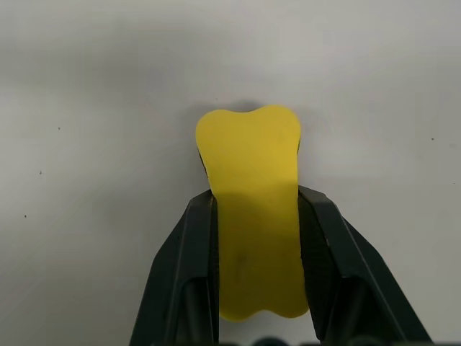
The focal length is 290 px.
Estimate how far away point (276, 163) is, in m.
0.089
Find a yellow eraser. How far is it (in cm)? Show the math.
Location: (248, 149)
Edges: (246, 112), (259, 309)
Apparent size = √((259 − 246)² + (309 − 112)²) = 197 px
Physical size ≈ 6.1 cm
Distance = focal length × physical size / apparent size = 290 × 6.1 / 197 = 9.0 cm
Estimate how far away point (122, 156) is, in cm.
11.0
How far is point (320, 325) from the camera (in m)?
0.071
